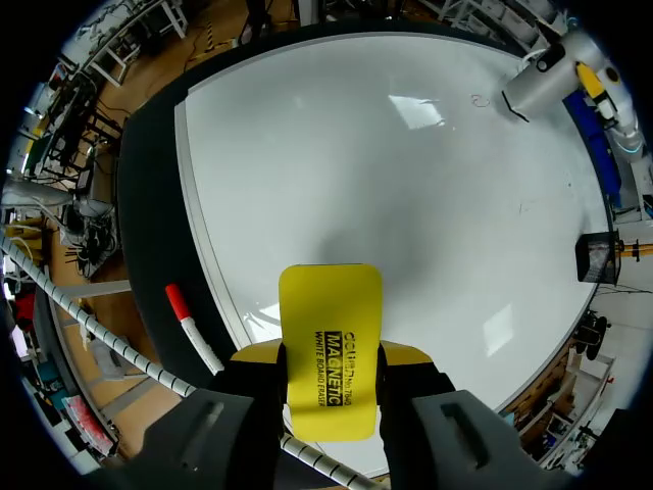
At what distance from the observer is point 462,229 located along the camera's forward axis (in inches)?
7.07

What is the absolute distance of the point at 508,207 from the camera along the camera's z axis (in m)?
0.18

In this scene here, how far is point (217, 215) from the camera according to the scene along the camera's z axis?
0.18 metres

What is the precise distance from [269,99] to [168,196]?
5.91 inches

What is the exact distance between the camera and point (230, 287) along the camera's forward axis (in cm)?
17.4

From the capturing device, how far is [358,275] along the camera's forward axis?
3.80 inches

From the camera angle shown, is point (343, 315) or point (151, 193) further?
point (151, 193)

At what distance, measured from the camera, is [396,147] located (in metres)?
0.18

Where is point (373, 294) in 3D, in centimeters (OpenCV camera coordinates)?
(1.9, 2.0, 9.6)

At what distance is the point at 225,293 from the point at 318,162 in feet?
0.47

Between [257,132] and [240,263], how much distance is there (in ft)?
0.42

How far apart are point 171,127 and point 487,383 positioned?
0.50 meters

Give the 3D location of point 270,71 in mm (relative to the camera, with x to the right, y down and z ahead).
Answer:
(-73, -212, 183)

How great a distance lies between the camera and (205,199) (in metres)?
0.18

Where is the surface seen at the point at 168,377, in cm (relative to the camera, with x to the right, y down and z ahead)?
(-20.1, 15.7, 17.2)

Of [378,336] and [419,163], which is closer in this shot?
[378,336]

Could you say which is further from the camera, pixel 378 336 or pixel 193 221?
pixel 193 221

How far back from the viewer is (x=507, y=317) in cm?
17.7

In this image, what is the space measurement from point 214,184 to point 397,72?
244mm

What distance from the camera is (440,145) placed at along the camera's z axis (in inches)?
7.19

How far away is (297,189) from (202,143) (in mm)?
125
